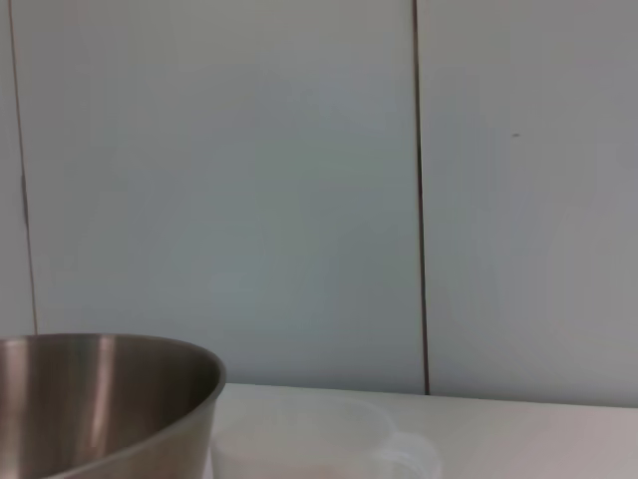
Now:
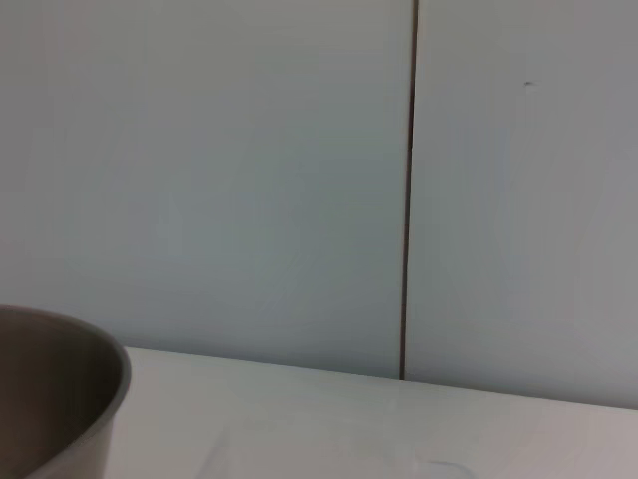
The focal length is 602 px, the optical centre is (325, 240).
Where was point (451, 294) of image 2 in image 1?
[464, 319]
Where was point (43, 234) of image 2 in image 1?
[107, 289]
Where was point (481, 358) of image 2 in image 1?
[496, 374]
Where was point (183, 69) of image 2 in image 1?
[225, 143]
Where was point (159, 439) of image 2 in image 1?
[226, 452]
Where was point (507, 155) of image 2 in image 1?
[502, 197]
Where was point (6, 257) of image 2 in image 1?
[75, 312]
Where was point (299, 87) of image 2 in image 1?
[323, 151]
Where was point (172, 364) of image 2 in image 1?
[225, 396]
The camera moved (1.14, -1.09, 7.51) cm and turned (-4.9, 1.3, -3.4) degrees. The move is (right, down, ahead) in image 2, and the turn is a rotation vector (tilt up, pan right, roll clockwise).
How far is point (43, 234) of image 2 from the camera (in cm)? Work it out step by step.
Same point in image 1: (107, 289)
Lens distortion: small
Corrected for the turn = (107, 289) rotated by (4.9, -1.3, 3.4) degrees = (91, 224)
Parallax in x = 91 - 43 = 48 px
Pixels from centre = 91 - 325 = -234 px
Depth = (focal length * move right - pixels from centre * move ahead) / parallax = (602 * 1.14 - (-234) * 7.51) / 48 = (686.28 - (-1757.34)) / 48 = 2443.62 / 48 = 50.9 cm
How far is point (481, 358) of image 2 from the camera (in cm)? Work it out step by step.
Same point in image 1: (496, 374)
Lens distortion: small
Corrected for the turn = (496, 374) rotated by (4.9, -1.3, 3.4) degrees = (472, 329)
Parallax in y = 329 - 358 = -29 px
Pixels from centre = 329 - 240 = 89 px
Depth = (focal length * move down - pixels from centre * move ahead) / parallax = (602 * (-1.09) - 89 * 7.51) / (-29) = (-656.18 - 668.39) / (-29) = -1324.57 / (-29) = 45.7 cm
